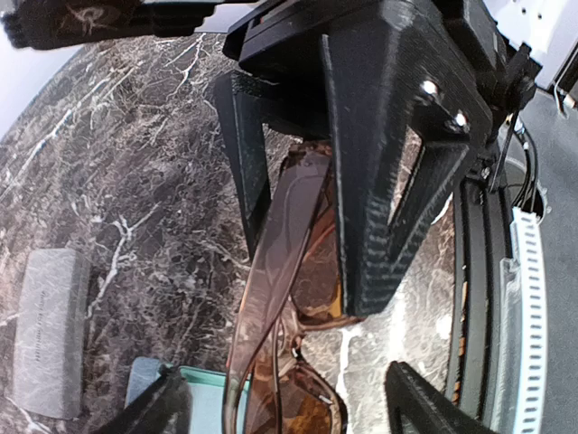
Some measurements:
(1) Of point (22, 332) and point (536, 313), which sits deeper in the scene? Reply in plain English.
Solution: Point (536, 313) is more distant.
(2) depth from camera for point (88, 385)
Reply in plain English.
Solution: Around 0.219m.
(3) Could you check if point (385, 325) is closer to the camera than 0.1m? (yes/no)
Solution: No
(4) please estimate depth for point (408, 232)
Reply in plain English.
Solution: It's 0.087m away.
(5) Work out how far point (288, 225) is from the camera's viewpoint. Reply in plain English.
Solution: Roughly 0.099m from the viewpoint.
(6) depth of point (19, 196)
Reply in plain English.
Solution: 0.319m, roughly.
